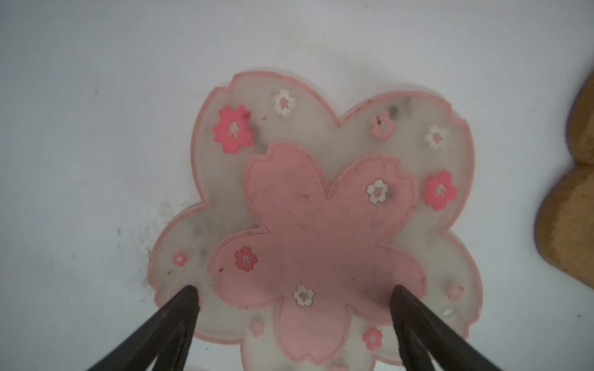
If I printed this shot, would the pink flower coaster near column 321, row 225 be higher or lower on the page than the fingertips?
higher

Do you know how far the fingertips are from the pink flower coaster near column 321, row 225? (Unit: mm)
35mm

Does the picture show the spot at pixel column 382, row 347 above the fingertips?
no

